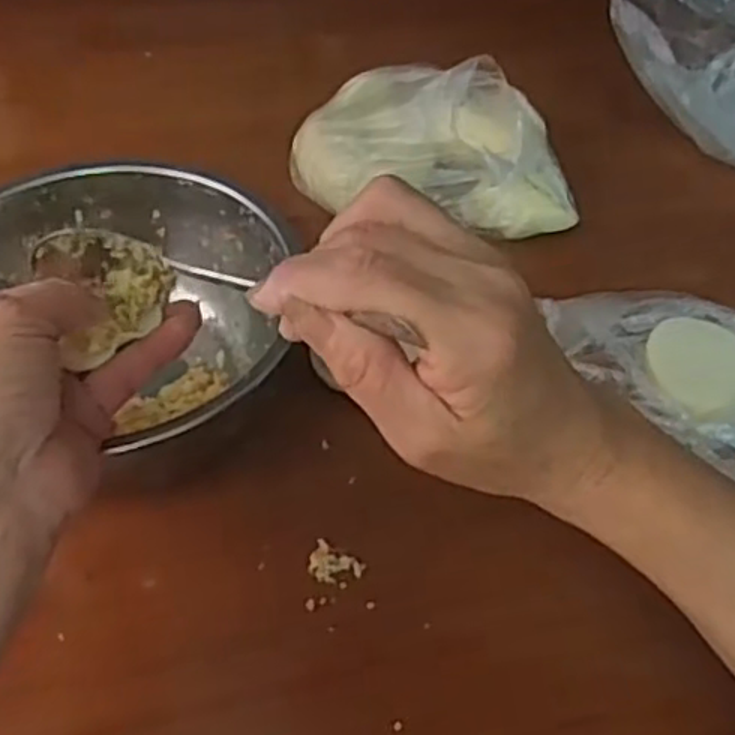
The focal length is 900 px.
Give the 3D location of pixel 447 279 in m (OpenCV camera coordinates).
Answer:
(0.025, -0.027, 0.271)

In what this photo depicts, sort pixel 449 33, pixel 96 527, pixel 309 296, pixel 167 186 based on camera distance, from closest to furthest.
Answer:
pixel 309 296, pixel 96 527, pixel 167 186, pixel 449 33

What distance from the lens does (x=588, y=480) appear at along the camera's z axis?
0.30 m

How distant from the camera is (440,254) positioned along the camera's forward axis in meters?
0.28

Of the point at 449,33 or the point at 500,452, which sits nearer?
the point at 500,452

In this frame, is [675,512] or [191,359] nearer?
[675,512]

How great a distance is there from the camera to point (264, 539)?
0.43m

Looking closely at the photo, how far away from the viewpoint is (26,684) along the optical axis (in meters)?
0.40

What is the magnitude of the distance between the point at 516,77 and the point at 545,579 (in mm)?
781

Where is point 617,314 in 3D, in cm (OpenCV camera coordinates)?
(14.8, -3.2, 52.3)

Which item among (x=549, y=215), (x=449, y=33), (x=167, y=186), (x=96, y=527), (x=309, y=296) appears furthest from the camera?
(x=449, y=33)

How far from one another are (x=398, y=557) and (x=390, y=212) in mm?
195

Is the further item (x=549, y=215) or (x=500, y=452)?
(x=549, y=215)

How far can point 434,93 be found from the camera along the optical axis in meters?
0.54

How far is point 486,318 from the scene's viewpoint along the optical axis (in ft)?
0.86

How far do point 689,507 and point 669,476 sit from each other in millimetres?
13

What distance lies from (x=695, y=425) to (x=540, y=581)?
4.48 inches

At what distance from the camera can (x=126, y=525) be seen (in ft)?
1.41

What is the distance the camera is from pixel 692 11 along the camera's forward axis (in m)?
0.58

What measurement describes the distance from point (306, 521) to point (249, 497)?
0.03 m

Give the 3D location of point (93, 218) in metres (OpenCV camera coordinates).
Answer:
(-0.152, -0.085, 0.504)

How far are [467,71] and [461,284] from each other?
304mm

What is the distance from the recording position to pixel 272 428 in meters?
0.45
